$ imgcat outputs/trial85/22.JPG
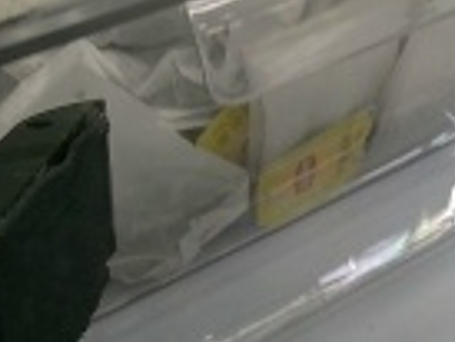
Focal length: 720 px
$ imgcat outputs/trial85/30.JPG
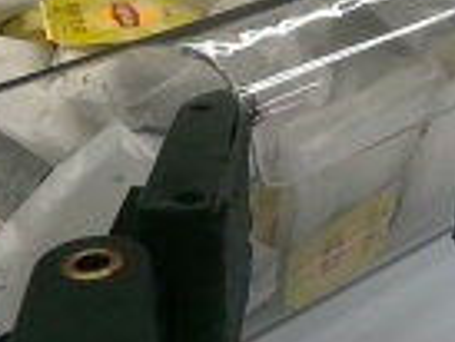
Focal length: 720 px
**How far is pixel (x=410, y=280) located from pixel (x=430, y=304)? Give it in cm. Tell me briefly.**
I'd say 0.8 cm.

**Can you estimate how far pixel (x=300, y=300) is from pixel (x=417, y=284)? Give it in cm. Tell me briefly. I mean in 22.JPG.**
Roughly 3.0 cm in a straight line.

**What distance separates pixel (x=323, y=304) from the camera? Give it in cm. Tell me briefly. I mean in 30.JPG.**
The depth is 18.9 cm.

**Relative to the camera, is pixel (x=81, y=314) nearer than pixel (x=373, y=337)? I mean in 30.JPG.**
Yep.

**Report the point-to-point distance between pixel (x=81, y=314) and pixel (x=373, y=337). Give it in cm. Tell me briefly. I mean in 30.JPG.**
About 13.3 cm apart.

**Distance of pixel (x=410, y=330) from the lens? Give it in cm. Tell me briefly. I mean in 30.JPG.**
About 18.6 cm.

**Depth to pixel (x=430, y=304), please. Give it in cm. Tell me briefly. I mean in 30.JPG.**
About 19.2 cm from the camera.

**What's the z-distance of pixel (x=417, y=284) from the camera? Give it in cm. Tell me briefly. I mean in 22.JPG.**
About 18.2 cm from the camera.

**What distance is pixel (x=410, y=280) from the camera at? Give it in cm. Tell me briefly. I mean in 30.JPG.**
Close to 19.6 cm.

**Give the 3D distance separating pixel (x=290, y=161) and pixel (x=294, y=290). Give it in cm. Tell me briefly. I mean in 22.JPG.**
Looks like 3.6 cm.

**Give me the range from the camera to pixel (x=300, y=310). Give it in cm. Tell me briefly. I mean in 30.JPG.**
18.4 cm, roughly.

